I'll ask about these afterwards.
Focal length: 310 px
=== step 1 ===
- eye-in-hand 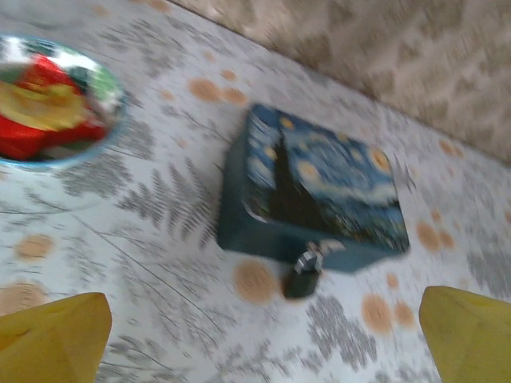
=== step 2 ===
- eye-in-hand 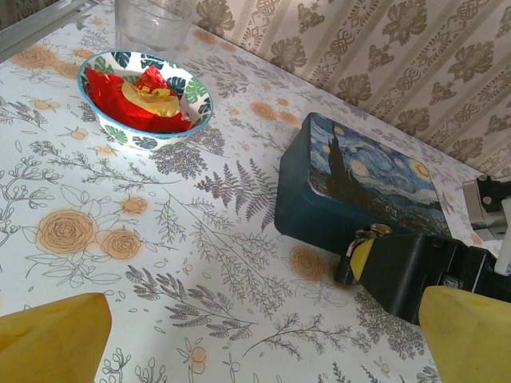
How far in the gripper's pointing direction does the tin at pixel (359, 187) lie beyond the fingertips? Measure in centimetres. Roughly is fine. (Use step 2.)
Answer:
around 21cm
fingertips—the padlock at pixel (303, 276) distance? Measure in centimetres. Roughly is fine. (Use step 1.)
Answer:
around 19cm
